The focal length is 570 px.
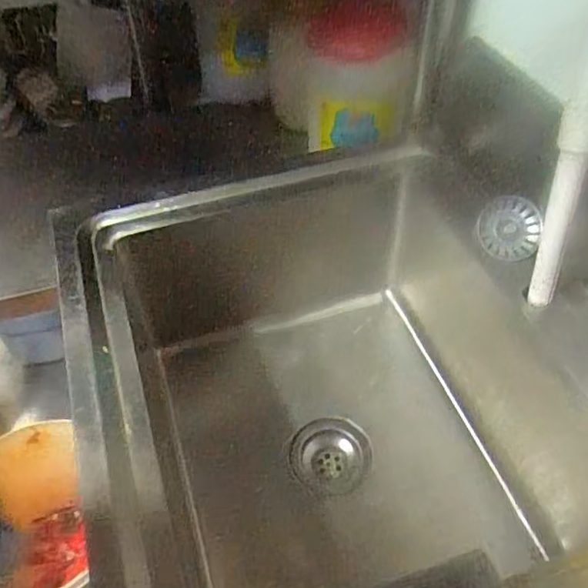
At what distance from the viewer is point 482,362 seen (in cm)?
87.2

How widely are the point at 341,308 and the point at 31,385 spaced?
2.670 feet

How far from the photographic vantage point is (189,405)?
0.890m

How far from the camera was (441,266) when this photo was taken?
0.994 m

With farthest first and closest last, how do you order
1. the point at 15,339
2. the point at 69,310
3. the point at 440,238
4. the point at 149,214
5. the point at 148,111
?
the point at 15,339 → the point at 148,111 → the point at 440,238 → the point at 149,214 → the point at 69,310

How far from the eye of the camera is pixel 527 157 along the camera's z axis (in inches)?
33.62

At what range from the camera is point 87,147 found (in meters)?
1.314

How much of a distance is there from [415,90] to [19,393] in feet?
3.606

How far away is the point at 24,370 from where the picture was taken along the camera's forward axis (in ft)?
4.317

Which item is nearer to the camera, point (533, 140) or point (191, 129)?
point (533, 140)

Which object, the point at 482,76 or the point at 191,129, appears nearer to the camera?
the point at 482,76

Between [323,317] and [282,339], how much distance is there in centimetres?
7.8

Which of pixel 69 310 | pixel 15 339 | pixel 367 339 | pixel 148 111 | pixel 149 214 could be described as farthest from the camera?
pixel 15 339

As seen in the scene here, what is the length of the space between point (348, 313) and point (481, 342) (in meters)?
0.212

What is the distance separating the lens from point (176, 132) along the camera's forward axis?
1224 mm

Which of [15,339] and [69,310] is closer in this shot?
[69,310]

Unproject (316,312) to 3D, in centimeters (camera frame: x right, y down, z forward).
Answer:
(3.8, 3.1, 94.2)

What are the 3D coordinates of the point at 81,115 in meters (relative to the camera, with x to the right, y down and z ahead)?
(-0.461, -0.387, 1.237)

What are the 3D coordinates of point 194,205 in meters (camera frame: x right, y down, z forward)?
(-0.132, -0.118, 0.755)

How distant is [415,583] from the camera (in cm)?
42.4

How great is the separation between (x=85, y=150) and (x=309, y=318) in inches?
29.18

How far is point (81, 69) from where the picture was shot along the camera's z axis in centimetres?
113.0

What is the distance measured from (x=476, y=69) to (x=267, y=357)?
1.717ft
